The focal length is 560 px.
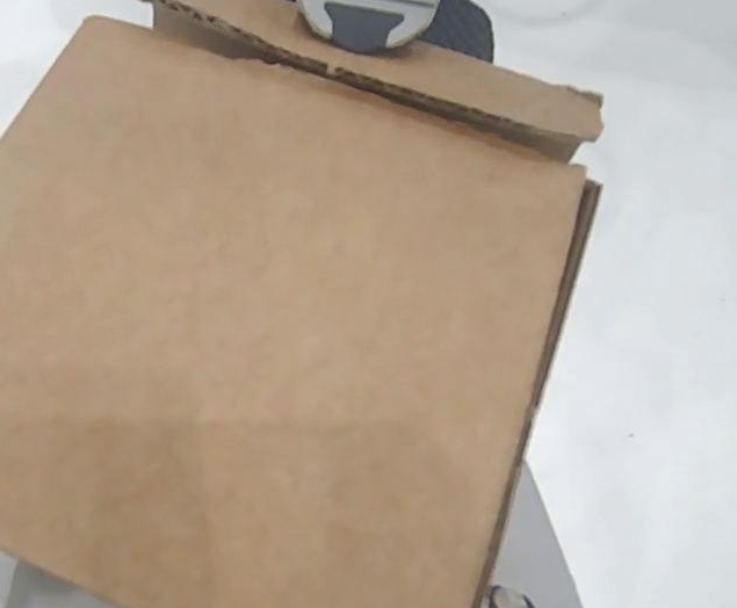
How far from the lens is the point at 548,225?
0.094m

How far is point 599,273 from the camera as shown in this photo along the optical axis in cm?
19.3

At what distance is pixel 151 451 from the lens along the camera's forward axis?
0.060 meters

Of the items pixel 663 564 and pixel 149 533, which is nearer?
pixel 149 533

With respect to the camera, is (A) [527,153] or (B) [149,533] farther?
(A) [527,153]

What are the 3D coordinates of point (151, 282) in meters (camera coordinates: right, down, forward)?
(-0.028, -0.004, 0.071)

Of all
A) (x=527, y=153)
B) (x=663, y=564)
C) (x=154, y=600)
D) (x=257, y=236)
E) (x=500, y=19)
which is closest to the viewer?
(x=154, y=600)

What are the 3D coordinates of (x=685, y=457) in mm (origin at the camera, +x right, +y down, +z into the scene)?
(84, 42, 168)

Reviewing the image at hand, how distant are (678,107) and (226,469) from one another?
231mm

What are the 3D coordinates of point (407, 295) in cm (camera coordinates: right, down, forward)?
(0.5, -0.1, 8.0)

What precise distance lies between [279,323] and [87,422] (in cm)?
2.7

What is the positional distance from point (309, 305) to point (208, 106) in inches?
1.48

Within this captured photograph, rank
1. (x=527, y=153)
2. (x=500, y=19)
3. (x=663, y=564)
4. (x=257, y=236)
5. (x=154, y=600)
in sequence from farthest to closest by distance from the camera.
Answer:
1. (x=500, y=19)
2. (x=663, y=564)
3. (x=527, y=153)
4. (x=257, y=236)
5. (x=154, y=600)

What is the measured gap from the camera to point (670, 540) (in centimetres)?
15.4

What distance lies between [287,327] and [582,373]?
0.124m

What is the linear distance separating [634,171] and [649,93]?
0.126 feet

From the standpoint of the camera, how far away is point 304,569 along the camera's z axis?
5.7 centimetres

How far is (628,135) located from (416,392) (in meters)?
0.186

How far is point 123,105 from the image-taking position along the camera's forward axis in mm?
86

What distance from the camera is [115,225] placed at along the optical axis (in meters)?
0.075

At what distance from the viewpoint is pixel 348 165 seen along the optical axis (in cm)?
9.1

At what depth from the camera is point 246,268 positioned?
0.249 feet

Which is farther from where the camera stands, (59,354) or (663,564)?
(663,564)
